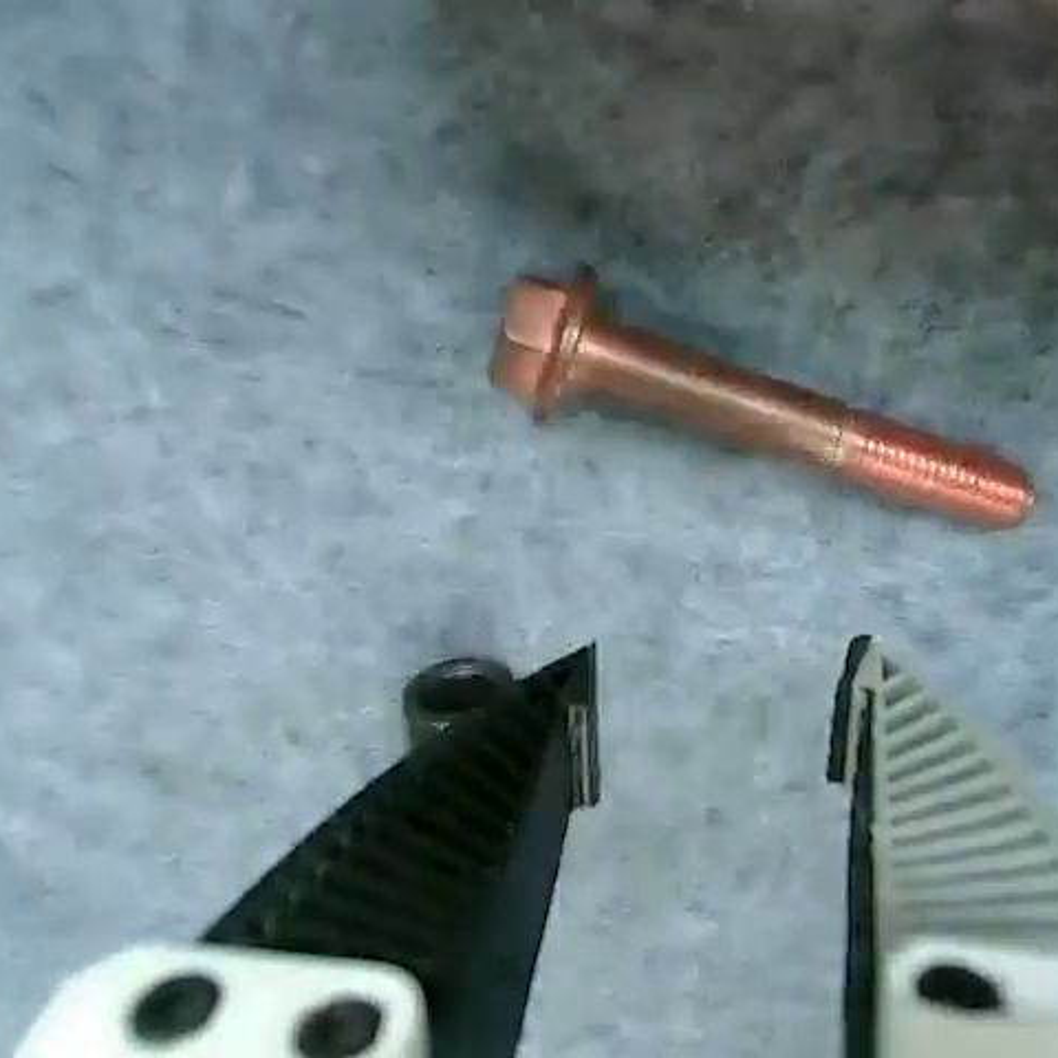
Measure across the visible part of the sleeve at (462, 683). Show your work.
Physical span ~ 1.7 cm
Opposite edges: (403, 716), (500, 663)
Apparent span = sqrt((500 - 403)**2 + (716 - 663)**2) = 111 px
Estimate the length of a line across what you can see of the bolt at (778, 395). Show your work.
Physical span ~ 6.3 cm
Opposite edges: (501, 328), (989, 447)
Apparent span = sqrt((989 - 501)**2 + (447 - 328)**2) = 502 px
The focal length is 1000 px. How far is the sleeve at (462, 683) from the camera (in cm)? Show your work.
Depth = focal length * physical span / apparent span = 1000 * 1.7 / 111 = 15.3 cm
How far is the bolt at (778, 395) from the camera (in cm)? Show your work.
Depth = focal length * physical span / apparent span = 1000 * 6.3 / 502 = 12.5 cm
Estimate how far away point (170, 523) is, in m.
0.14
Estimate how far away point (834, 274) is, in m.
0.12
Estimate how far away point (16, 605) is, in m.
0.15
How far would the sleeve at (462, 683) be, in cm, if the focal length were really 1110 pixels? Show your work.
Depth = focal length * physical span / apparent span = 1110 * 1.7 / 111 = 17.0 cm
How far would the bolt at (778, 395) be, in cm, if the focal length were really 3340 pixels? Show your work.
Depth = focal length * physical span / apparent span = 3340 * 6.3 / 502 = 41.9 cm
